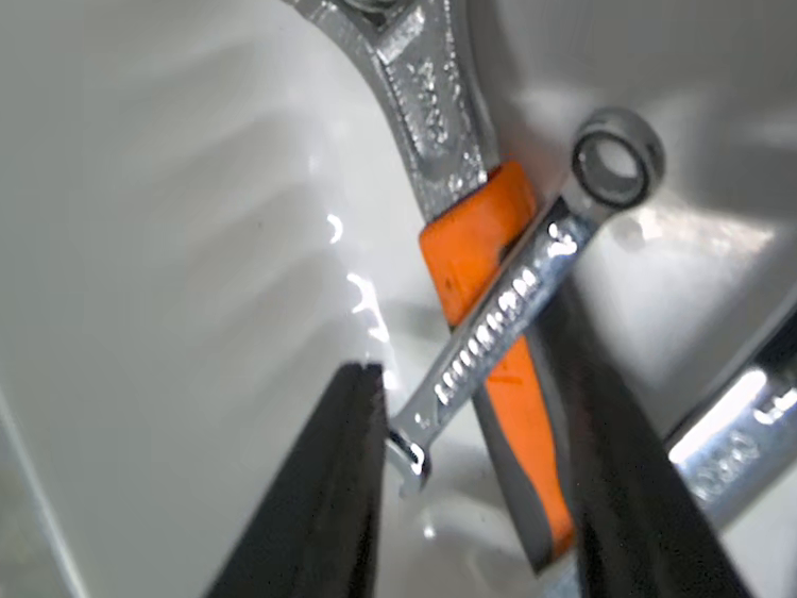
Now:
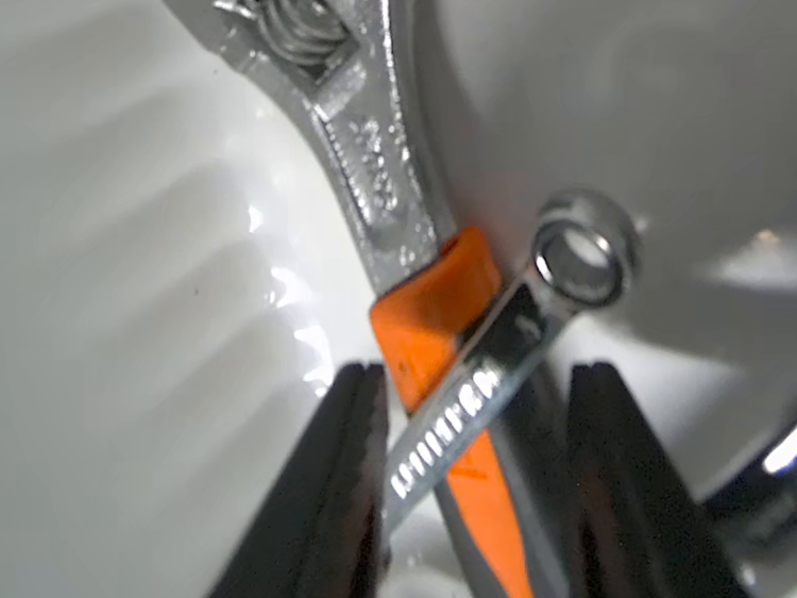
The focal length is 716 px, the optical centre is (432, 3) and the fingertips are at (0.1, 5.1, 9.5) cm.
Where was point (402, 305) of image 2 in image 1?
[449, 227]
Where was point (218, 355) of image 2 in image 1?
[275, 286]
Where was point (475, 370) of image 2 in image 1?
[514, 280]
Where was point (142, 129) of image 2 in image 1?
[212, 80]
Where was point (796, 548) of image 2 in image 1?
out of view
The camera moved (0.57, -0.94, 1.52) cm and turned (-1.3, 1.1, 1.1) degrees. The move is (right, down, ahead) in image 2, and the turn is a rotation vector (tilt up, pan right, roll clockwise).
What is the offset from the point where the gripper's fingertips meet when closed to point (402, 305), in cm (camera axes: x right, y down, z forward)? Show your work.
In image 1: (449, 227)
Lens distortion: small
With the camera's turn undone = (449, 227) rotated by (1.3, -1.1, -1.1) degrees = (439, 209)
Parallax in y = 209 - 305 = -96 px
Pixels from centre = 209 - 3 = 206 px
Depth = (focal length · move down - pixels from centre · move ahead) / parallax = (716 · (-0.94) - 206 · 1.52) / (-96) = (-673.04 - 313.12) / (-96) = -986.16 / (-96) = 10.3 cm
Right of the camera ≈ -0.4 cm
Down from the camera ≈ 4.0 cm
Offset = (right, down, depth) - fingertips = (-0.4, 4.0, 10.3) - (0.1, 5.1, 9.5) = (-0.5, -1.1, 0.8) cm
Between the fingers? maybe
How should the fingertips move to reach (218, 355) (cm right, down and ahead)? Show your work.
In image 1: (275, 286)
Lens distortion: small
With the camera's turn undone = (275, 286) rotated by (1.3, -1.1, -1.1) degrees = (267, 272)
Parallax in y = 272 - 355 = -83 px
Pixels from centre = 272 - 3 = 269 px
Depth = (focal length · move down - pixels from centre · move ahead) / parallax = (716 · (-0.94) - 269 · 1.52) / (-83) = (-673.04 - 408.88) / (-83) = -1081.92 / (-83) = 13.0 cm
Right of the camera ≈ -3.9 cm
Down from the camera ≈ 6.0 cm
Offset = (right, down, depth) - fingertips = (-3.9, 6.0, 13.0) - (0.1, 5.1, 9.5) = (-4.0, 0.9, 3.5) cm
Between the fingers? no
